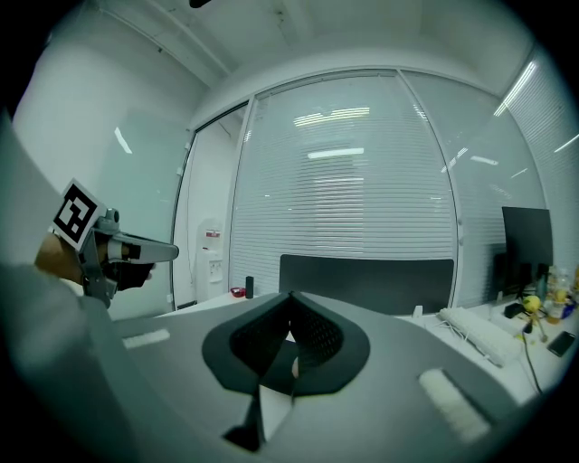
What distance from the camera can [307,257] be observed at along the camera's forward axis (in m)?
0.601

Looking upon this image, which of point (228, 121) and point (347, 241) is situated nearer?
point (347, 241)

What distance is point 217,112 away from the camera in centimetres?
114.8

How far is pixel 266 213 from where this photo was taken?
0.755 meters

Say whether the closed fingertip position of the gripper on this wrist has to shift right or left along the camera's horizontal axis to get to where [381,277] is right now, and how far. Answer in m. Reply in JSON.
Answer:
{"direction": "right", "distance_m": 0.381}

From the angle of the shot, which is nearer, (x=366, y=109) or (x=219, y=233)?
(x=366, y=109)

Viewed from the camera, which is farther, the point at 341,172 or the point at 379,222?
the point at 341,172

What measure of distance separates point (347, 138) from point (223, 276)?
1.098m

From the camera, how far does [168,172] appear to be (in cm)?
115.7

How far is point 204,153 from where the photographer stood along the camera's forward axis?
70.68 inches

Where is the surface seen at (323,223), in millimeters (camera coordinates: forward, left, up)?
(632, -162, 10)

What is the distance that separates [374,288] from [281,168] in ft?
2.466

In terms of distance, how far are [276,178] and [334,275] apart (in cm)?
58.8

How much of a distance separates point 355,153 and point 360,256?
0.503 meters

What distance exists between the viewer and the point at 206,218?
6.304 feet

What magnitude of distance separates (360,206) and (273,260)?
50.5cm

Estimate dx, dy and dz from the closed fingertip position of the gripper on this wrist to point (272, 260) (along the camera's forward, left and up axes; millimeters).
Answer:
(605, 78, -133)

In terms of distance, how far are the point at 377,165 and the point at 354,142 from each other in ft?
0.587

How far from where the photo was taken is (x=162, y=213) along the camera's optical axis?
1140 mm

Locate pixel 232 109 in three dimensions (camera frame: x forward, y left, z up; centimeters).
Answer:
(109.9, 57.3, 119.2)

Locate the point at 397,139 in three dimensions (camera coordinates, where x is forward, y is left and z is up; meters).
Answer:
(0.524, -0.559, 0.443)

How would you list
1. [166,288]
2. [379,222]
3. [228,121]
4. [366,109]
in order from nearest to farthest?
[379,222], [366,109], [166,288], [228,121]

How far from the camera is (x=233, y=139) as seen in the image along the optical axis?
7.473 feet

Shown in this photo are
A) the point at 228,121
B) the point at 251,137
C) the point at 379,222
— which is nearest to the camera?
the point at 379,222

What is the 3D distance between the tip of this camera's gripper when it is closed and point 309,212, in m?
0.579

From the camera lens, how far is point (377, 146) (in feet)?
1.848

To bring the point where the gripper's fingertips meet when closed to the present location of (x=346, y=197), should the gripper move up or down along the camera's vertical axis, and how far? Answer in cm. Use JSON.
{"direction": "up", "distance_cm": 18.5}
